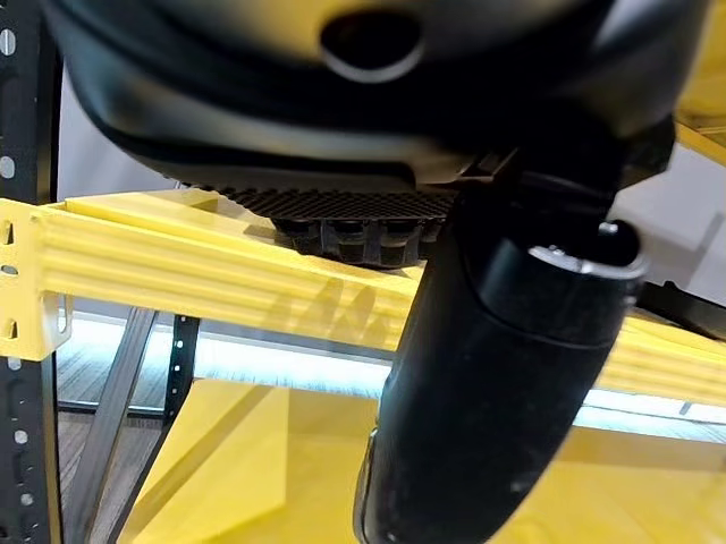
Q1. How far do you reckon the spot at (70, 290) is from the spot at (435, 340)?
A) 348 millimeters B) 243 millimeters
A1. B

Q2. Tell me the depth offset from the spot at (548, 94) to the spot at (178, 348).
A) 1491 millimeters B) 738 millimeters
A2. B

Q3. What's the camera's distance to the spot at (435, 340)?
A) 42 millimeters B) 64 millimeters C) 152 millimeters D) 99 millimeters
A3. B

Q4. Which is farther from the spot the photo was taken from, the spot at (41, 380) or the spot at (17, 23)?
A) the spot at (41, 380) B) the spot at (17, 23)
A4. A

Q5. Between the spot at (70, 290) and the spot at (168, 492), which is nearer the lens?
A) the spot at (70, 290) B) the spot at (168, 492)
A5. A

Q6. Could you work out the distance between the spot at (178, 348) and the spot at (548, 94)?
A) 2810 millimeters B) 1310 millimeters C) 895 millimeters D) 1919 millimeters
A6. C

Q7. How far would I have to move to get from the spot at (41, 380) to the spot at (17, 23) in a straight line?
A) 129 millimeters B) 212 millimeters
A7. B

